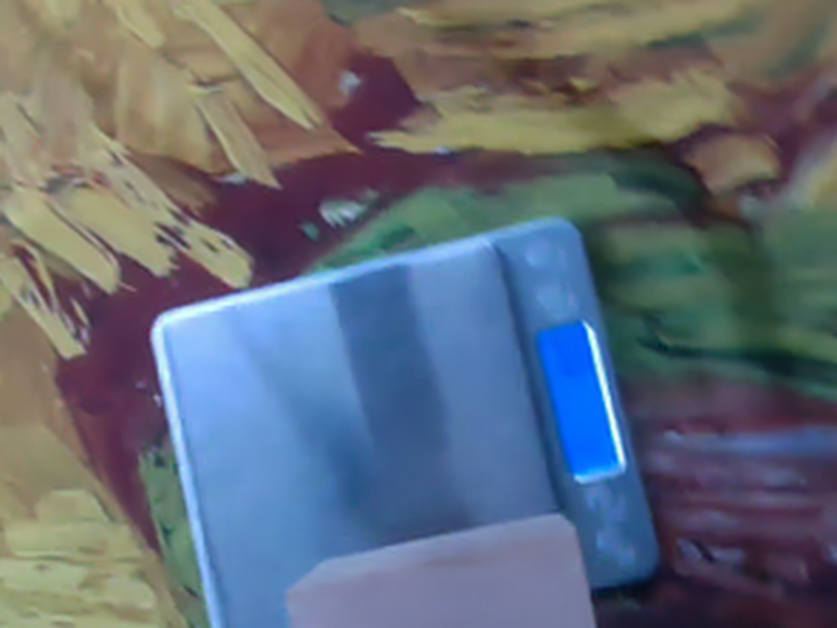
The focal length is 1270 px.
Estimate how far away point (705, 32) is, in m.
0.38
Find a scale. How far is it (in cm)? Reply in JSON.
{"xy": [391, 391], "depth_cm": 35.9}
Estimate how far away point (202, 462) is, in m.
0.36
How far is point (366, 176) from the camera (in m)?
0.38
